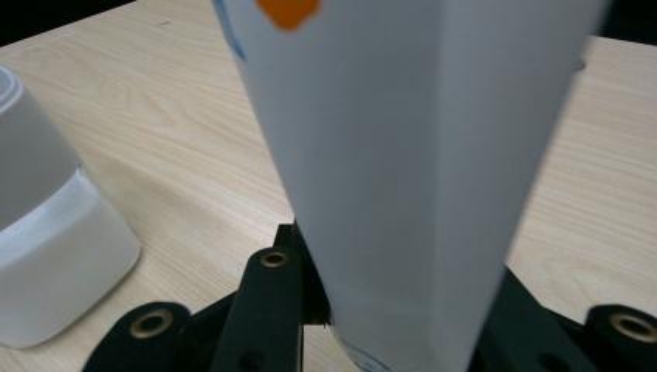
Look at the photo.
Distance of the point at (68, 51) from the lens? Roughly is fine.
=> It's about 15in away.
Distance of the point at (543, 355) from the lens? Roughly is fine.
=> It's about 2in away.
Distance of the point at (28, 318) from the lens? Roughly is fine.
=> It's about 6in away.
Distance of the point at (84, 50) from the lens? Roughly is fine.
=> It's about 15in away.
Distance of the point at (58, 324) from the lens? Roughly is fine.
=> It's about 6in away.
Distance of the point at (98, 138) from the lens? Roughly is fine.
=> It's about 10in away.
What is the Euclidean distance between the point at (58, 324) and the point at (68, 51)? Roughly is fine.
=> Straight line: 14in.
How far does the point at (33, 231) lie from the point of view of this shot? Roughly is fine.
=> Maybe 5in.
